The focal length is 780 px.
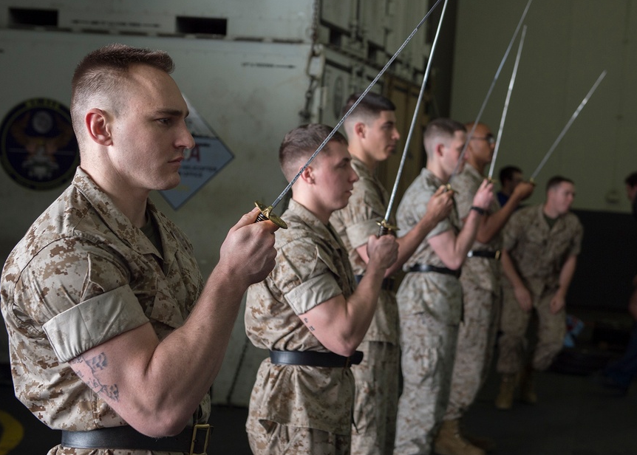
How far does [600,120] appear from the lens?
1042cm

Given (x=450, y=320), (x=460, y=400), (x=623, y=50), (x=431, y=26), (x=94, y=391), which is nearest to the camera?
(x=94, y=391)

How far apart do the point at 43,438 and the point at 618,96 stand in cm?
878

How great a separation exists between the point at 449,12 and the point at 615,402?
6325mm

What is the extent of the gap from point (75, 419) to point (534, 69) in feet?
33.2

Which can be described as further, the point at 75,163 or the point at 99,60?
the point at 75,163

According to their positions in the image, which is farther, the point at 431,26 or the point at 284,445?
the point at 431,26

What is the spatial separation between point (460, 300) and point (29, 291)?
287cm

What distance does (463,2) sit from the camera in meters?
10.9

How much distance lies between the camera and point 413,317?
3.83m

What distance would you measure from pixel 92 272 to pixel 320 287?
102cm

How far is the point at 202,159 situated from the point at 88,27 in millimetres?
1059

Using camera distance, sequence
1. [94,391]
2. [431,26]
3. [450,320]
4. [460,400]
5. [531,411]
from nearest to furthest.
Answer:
[94,391] → [450,320] → [460,400] → [531,411] → [431,26]

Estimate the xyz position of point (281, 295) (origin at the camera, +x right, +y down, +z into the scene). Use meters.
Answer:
(-0.11, 0.20, 2.35)

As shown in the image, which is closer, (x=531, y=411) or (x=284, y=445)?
(x=284, y=445)

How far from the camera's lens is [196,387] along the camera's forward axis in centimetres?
132

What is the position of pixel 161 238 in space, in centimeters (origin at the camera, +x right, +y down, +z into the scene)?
(-32, 2, 159)

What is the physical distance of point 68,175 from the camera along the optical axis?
489 centimetres

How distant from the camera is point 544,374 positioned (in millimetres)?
6676

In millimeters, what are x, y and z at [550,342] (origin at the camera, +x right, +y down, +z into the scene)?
(1683, 832, 5598)

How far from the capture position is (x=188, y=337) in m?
1.32

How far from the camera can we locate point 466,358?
15.3ft

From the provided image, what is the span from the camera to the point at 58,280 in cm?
129
